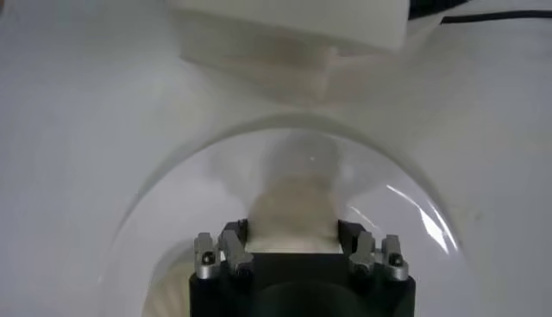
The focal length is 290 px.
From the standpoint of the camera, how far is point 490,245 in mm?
273

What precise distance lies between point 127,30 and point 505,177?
1.356 feet

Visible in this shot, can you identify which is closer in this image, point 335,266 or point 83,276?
point 335,266

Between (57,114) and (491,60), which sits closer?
(57,114)

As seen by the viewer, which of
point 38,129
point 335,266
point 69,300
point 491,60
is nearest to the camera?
point 335,266

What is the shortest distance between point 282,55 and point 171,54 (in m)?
0.114

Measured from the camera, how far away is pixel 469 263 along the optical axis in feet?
0.882

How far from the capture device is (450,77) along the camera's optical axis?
11.80 inches

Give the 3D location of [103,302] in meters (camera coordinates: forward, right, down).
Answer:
(0.244, -0.151, 0.121)

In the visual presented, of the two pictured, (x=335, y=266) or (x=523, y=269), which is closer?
(x=335, y=266)

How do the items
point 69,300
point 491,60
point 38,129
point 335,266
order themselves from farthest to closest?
point 491,60 → point 38,129 → point 69,300 → point 335,266

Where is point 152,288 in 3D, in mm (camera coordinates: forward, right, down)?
(239, -107, 106)

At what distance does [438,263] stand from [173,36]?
342mm

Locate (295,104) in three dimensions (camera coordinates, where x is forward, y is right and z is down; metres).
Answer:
(0.287, 0.016, -0.057)

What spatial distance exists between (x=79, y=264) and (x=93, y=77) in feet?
0.588

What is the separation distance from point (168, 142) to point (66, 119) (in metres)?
0.101

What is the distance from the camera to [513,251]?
0.894 ft

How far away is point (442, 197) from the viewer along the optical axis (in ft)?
0.913

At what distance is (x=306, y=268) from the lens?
6.12 inches

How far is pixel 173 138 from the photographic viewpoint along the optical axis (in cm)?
27.6

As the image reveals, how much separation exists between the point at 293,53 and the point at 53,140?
0.249m

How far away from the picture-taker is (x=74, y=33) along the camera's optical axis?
0.952 ft

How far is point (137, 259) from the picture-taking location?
0.800 feet
